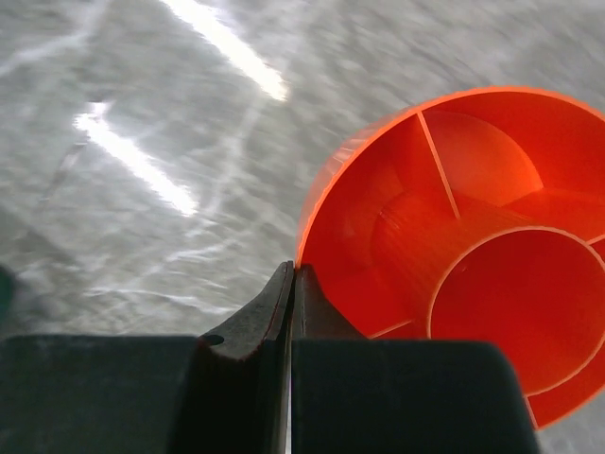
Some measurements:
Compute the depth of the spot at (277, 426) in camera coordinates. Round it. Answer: About 7cm.
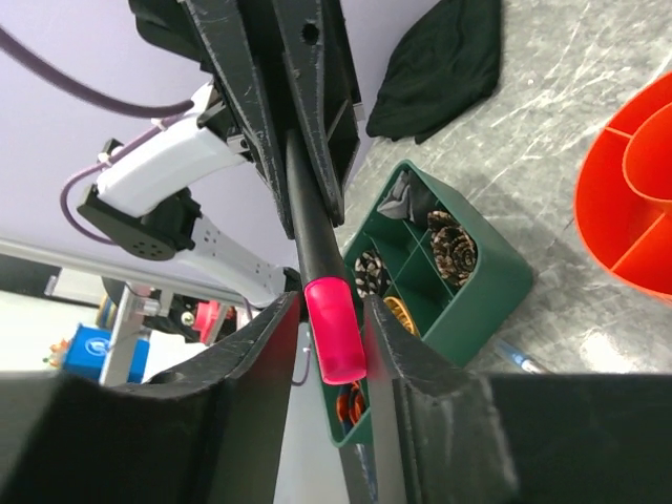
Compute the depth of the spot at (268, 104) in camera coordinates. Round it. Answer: About 18cm.
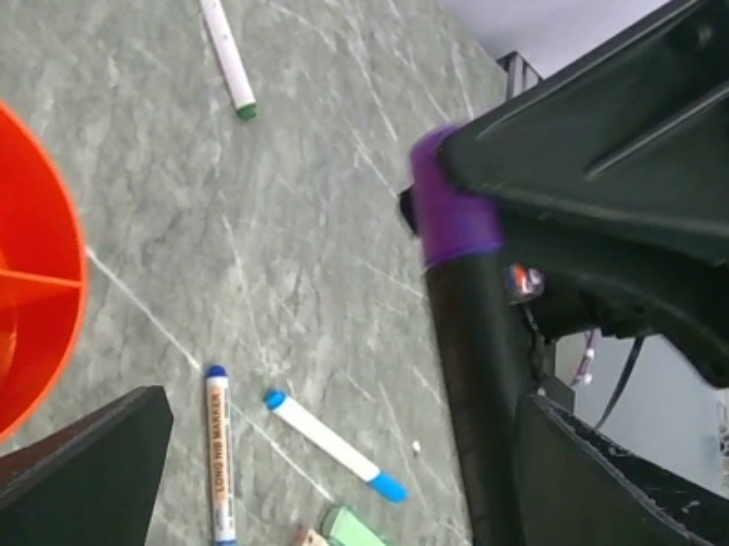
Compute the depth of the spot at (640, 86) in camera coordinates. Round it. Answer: About 18cm.
